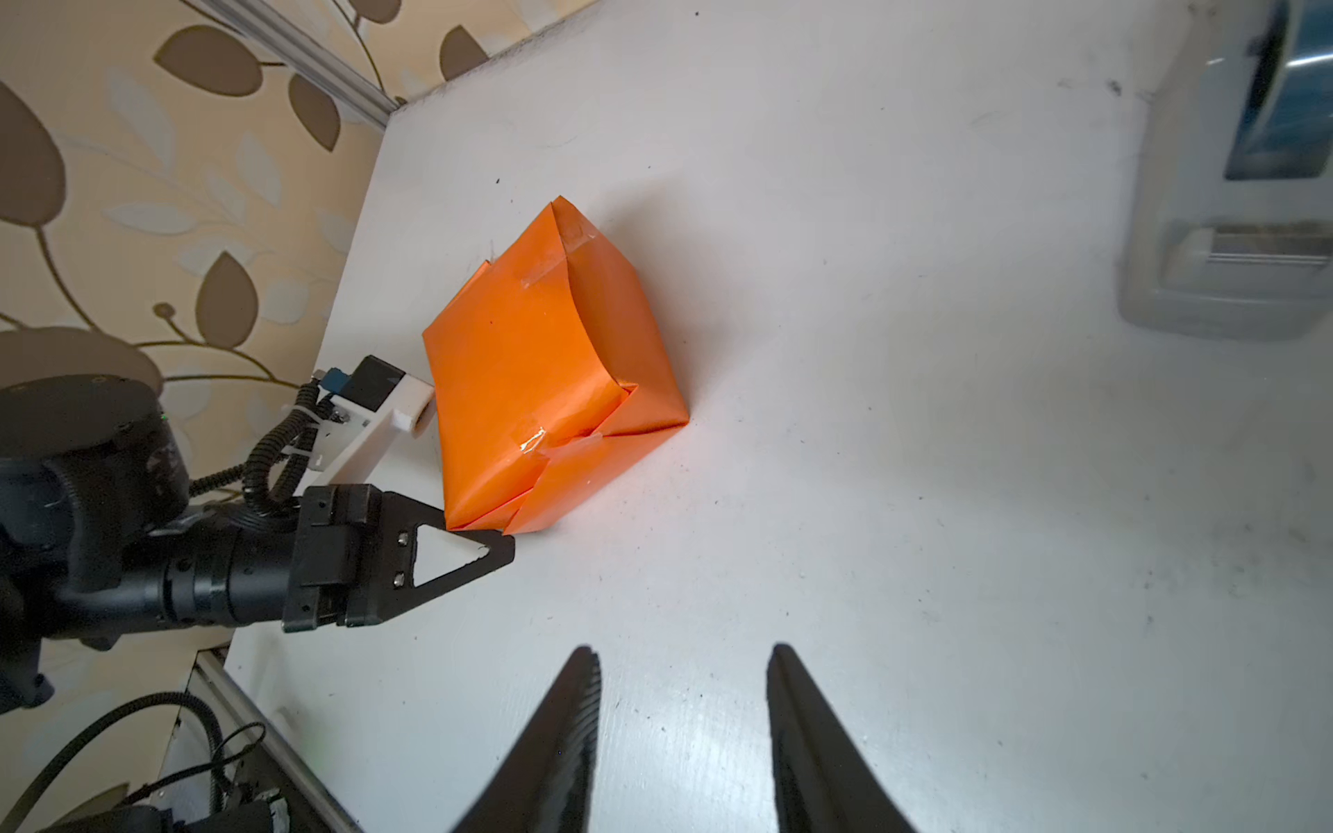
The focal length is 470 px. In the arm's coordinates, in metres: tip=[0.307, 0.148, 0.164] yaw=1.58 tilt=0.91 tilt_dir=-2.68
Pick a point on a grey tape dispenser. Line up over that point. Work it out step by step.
Grey tape dispenser: pixel (1226, 216)
Where the gripper would land: (836, 614)
Offset right in the image ~ 0.153 m
Offset up in the image ~ 0.126 m
Image right, in the arm's axes = (cos(yaw), sin(yaw)) = (cos(1.58), sin(1.58)) = (-0.009, 1.000)
Image up, in the arm's axes = (-sin(yaw), cos(yaw)) = (-1.000, -0.009)
Move = offset right * image right + offset up * image up = 0.153 * (-0.009, 1.000) + 0.126 * (-1.000, -0.009) = (-0.127, 0.152) m
Goal = tip + move = (0.307, 0.148) + (-0.127, 0.152) = (0.180, 0.300) m
Distance to move = sqrt((-0.127)**2 + 0.152**2) = 0.198 m
Already lined up (within 0.02 m)? 0.198 >= 0.02, so no
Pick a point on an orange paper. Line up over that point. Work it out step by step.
Orange paper: pixel (537, 389)
Where the gripper would land: (836, 614)
Offset right in the image ~ -0.124 m
Offset up in the image ~ 0.103 m
Image right, in the arm's axes = (cos(yaw), sin(yaw)) = (cos(1.58), sin(1.58)) = (-0.009, 1.000)
Image up, in the arm's axes = (-sin(yaw), cos(yaw)) = (-1.000, -0.009)
Move = offset right * image right + offset up * image up = -0.124 * (-0.009, 1.000) + 0.103 * (-1.000, -0.009) = (-0.102, -0.125) m
Goal = tip + move = (0.307, 0.148) + (-0.102, -0.125) = (0.205, 0.023) m
Distance to move = sqrt((-0.102)**2 + (-0.125)**2) = 0.161 m
Already lined up (within 0.02 m)? 0.161 >= 0.02, so no
